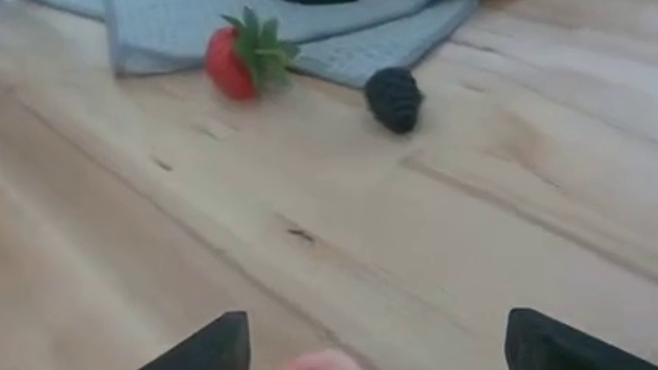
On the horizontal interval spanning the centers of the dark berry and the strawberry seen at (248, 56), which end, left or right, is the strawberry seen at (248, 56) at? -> left
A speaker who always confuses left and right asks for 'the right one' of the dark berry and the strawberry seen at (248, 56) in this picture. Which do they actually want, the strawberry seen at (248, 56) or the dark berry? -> the strawberry
